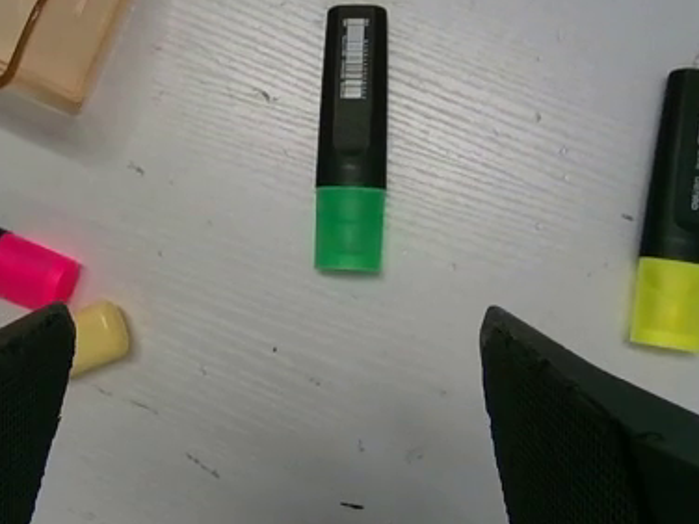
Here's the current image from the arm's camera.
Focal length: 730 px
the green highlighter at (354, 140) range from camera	28 centimeters.
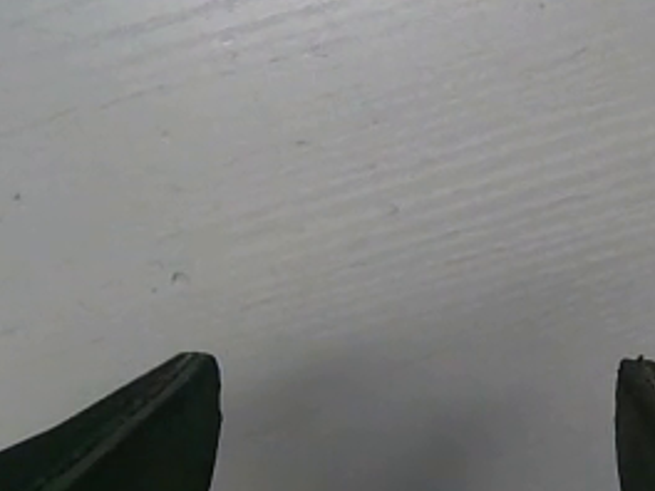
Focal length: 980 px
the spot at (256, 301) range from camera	25 centimeters.
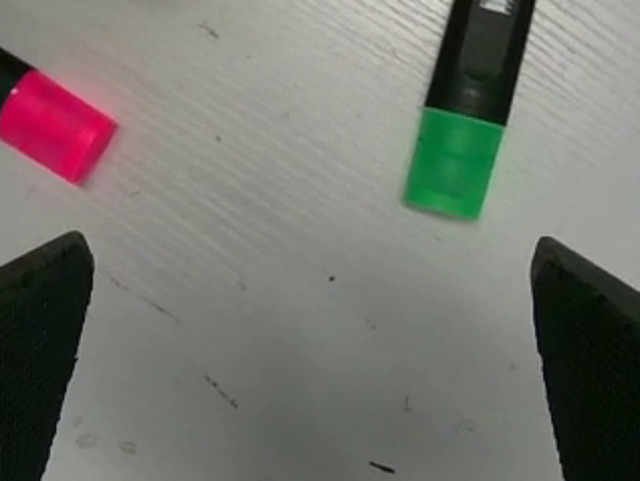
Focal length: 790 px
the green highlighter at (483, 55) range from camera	25 centimeters.
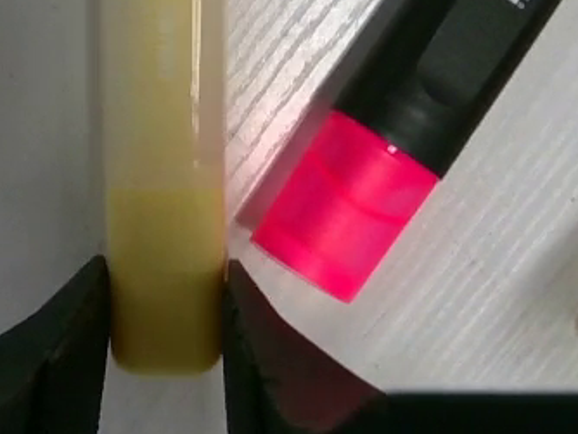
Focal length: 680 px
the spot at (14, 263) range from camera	14 centimeters.
